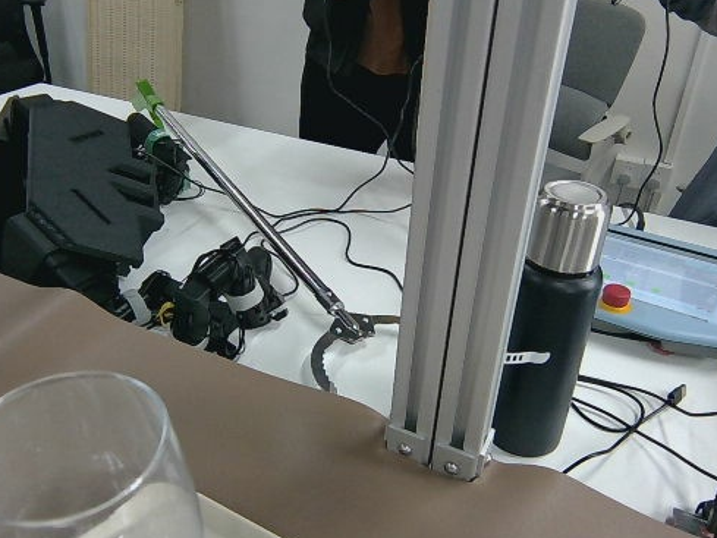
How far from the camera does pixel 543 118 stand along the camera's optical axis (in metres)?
0.32

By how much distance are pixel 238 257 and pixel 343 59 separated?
2.520 feet

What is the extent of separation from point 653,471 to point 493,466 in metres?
0.23

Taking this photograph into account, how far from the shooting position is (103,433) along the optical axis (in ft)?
0.74

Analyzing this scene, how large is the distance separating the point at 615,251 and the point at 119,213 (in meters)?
0.61

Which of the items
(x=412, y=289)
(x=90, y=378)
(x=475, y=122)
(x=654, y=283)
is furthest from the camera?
(x=654, y=283)

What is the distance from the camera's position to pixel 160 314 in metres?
0.73

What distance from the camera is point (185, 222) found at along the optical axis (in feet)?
3.13

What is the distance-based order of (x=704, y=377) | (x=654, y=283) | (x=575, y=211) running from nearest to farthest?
1. (x=575, y=211)
2. (x=704, y=377)
3. (x=654, y=283)

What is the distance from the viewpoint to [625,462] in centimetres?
60.9

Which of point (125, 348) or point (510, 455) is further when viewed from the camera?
point (510, 455)

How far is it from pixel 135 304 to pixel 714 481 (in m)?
0.58

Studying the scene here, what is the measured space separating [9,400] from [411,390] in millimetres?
267

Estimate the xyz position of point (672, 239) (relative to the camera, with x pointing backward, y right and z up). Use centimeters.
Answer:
(-90.3, 41.1, 3.9)

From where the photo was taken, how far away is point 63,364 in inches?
20.77

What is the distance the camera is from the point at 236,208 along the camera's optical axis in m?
1.00

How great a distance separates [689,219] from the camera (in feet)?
4.04

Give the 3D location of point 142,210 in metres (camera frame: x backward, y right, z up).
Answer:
(-0.758, -0.244, 0.066)

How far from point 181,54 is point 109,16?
283mm

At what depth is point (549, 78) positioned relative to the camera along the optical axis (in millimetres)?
309

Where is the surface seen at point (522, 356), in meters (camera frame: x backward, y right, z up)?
(-0.432, 0.103, -0.055)

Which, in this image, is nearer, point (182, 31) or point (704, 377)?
point (704, 377)
